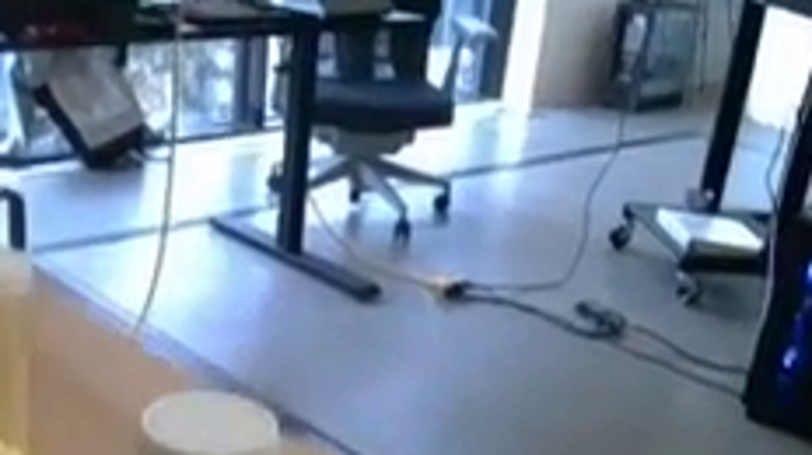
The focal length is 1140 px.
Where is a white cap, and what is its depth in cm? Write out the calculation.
Position in the image: (208, 428)
Edges: (140, 427), (279, 444)
Size in pixels = √((279 − 140)² + (444 − 427)²) = 140 px
Actual size ≈ 2.6 cm
Distance from the camera = focal length × actual size / size in pixels = 1140 × 2.6 / 140 = 21.2 cm
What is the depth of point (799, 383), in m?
2.54
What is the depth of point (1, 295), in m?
0.28
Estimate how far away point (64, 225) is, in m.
3.55
